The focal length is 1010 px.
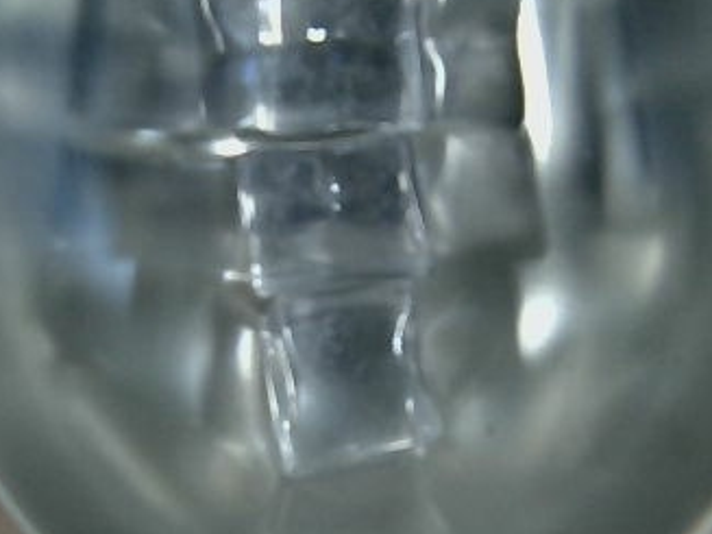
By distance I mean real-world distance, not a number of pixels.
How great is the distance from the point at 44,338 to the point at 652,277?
10.7 centimetres

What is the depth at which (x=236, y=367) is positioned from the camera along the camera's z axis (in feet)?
0.452

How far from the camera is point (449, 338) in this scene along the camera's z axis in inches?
5.68

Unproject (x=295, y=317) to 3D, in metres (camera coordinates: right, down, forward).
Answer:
(-0.007, 0.006, 0.121)

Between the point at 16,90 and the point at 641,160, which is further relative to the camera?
the point at 641,160

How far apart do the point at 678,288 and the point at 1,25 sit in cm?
12.5

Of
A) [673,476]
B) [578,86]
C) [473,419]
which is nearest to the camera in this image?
[473,419]

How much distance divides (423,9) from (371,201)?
27 millimetres

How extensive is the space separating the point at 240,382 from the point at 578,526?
0.198 feet

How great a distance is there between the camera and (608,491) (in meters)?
0.172

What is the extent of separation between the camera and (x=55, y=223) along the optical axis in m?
0.144

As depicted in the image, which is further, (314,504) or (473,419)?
(473,419)

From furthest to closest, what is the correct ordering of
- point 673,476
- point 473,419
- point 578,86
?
point 673,476
point 578,86
point 473,419

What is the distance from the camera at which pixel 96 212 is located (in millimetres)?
146

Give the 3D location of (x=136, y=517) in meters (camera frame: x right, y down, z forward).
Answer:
(-0.032, 0.036, 0.141)

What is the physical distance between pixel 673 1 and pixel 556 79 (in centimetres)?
3.6

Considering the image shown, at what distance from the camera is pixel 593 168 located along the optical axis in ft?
0.578

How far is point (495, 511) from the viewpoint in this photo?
0.139 m

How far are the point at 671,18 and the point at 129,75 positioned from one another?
0.322ft

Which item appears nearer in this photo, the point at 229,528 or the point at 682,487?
the point at 229,528

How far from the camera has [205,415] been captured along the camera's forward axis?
141 mm

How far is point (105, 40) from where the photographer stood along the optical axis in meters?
0.138

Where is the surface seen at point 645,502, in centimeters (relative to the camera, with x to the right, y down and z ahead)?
(5.2, 4.3, 18.4)
